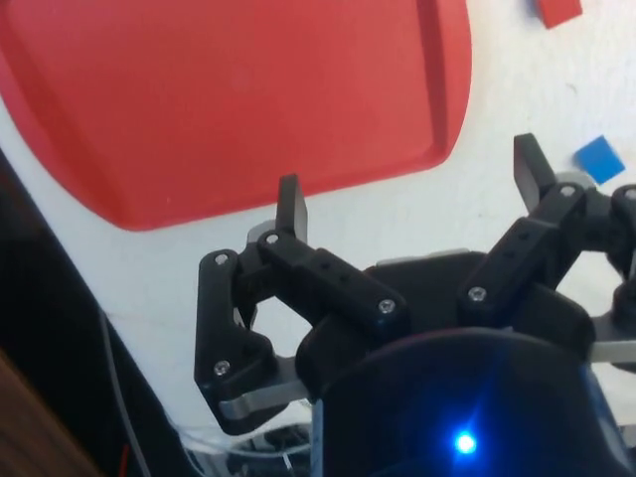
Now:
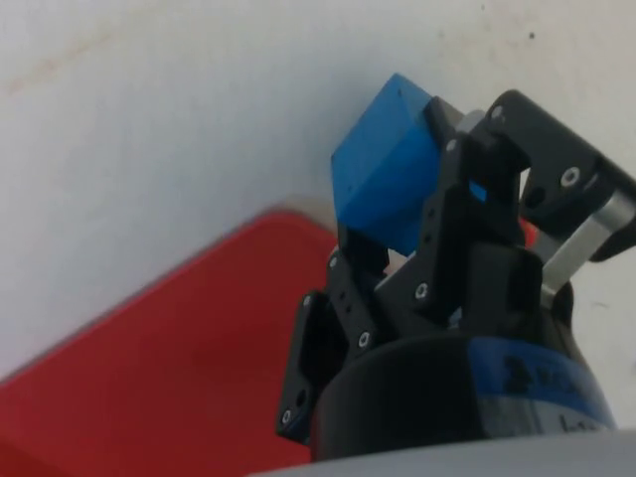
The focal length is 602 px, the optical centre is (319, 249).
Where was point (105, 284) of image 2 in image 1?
out of view
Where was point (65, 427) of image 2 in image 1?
[92, 52]
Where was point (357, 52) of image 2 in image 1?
out of view
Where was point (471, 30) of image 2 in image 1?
out of view
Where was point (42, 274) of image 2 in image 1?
out of view
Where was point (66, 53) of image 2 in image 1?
out of view
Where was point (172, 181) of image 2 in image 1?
out of view
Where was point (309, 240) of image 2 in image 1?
out of view
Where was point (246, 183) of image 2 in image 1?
out of view
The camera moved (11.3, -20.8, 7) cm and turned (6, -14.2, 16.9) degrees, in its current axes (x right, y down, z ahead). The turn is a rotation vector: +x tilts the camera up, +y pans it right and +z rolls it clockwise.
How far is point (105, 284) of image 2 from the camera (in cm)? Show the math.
Match in image 1: out of view, so can't triangulate
Depth ≈ 40.0 cm
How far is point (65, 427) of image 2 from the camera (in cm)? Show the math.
Match in image 1: (92, 52)
Lens distortion: small
Corrected for the turn = (92, 52) rotated by (-6, 14.2, -16.9) degrees = (219, 176)
Disparity in y = 176 − 427 = -251 px
Pixels from centre = 176 − 249 = -73 px
Depth = (focal length × move down − pixels from centre × move ahead) ÷ disparity = (602 × (-20.8) − (-73) × 7) ÷ (-251) = (-12521.6 − (-511)) ÷ (-251) = -12010.6 ÷ (-251) = 47.9 cm
